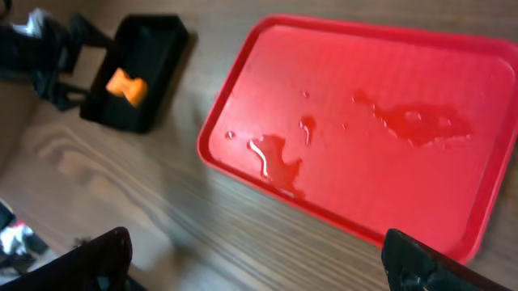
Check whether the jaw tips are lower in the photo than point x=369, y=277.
No

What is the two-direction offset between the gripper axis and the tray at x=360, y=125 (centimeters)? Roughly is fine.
Right 15 centimeters, down 6 centimeters

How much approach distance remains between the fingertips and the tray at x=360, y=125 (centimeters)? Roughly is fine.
29 centimeters

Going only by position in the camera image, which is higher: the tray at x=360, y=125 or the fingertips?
The tray at x=360, y=125

